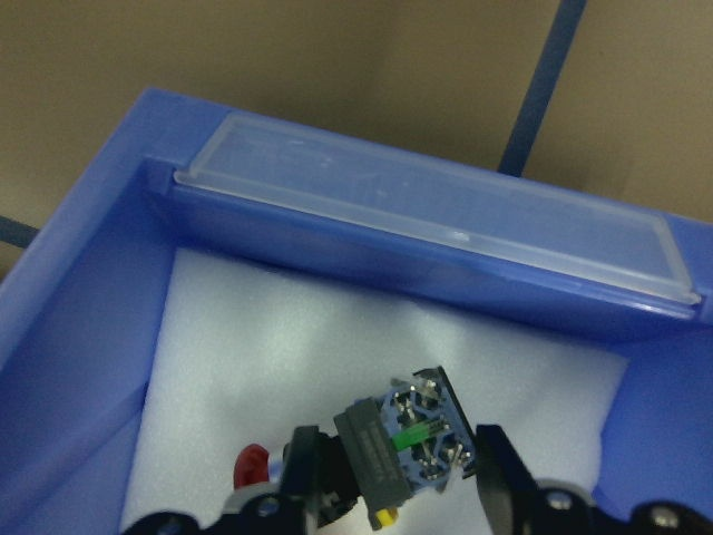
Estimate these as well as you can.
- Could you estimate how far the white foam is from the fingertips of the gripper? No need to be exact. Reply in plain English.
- The separation between the fingertips and the white foam measures 6 centimeters.
